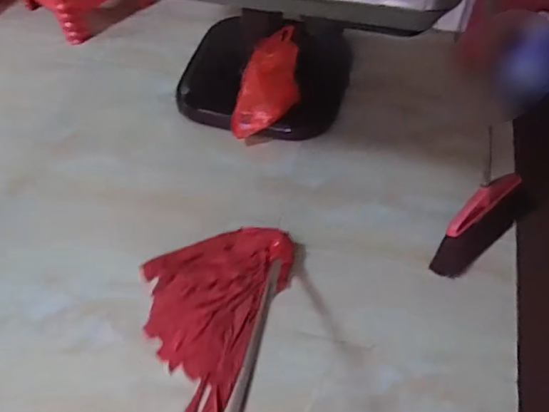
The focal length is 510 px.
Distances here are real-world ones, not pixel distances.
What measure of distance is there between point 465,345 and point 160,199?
0.863 meters

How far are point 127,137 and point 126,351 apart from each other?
676 millimetres

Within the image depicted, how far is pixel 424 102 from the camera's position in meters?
1.584

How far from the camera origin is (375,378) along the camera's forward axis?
1124 mm

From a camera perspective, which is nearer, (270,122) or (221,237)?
(221,237)

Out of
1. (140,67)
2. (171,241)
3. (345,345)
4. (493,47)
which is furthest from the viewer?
(140,67)

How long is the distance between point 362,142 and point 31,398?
45.17 inches

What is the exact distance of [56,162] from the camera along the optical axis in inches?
58.50

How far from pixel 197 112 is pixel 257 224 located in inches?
18.57

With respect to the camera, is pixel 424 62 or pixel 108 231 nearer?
pixel 108 231

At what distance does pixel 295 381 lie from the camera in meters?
1.147

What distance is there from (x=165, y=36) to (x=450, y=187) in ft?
3.505

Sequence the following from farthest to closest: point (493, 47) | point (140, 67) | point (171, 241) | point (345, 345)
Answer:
point (140, 67)
point (493, 47)
point (171, 241)
point (345, 345)

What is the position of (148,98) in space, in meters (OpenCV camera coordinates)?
(-0.408, -0.348, 1.647)

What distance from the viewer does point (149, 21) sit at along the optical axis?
5.871ft

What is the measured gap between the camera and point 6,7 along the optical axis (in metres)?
1.912

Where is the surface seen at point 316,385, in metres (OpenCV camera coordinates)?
(0.095, 0.403, 1.137)

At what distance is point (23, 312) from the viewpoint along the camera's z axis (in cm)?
122.9

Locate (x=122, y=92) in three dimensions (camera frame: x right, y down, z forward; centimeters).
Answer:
(-49.7, -37.3, 166.8)

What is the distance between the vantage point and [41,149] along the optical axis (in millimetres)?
1523

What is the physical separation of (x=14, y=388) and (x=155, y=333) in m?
0.322

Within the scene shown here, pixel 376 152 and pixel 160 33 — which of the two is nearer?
pixel 376 152

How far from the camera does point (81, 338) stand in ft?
3.910
